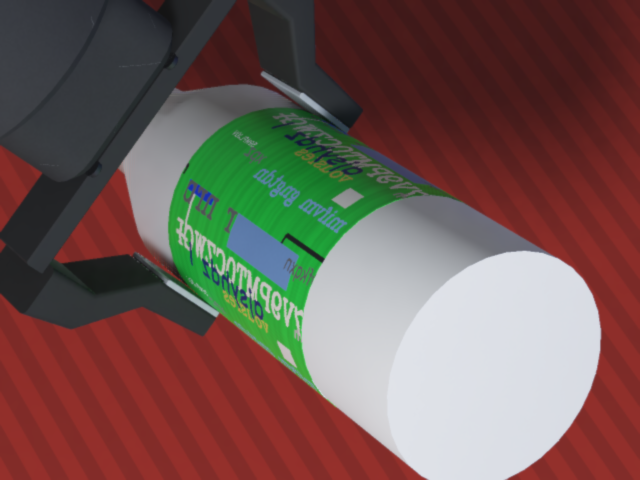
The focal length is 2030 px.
Q1. distance from camera to the bottle at column 367, row 281? Roughly is fine.
A1. roughly 0.47 m

Q2. The spot at pixel column 480, row 461 and the spot at pixel column 157, row 254: how much farther off is the second one? Roughly is fine.
A2. roughly 0.09 m

Q3. How far is the spot at pixel column 566, row 196 from me, looking through this camera? Roughly is fine.
A3. roughly 0.72 m

Q4. How far away does the spot at pixel column 42, row 449 sit from the point where this was shot? Roughly is fine.
A4. roughly 0.68 m

Q5. Depth of the spot at pixel column 161, row 170 from the viewer? Roughly is fine.
A5. roughly 0.56 m

Q6. I'm checking: the spot at pixel column 84, row 454 further than 0.4 m from the camera? Write 1 for yes and 0 for no.
A6. 1

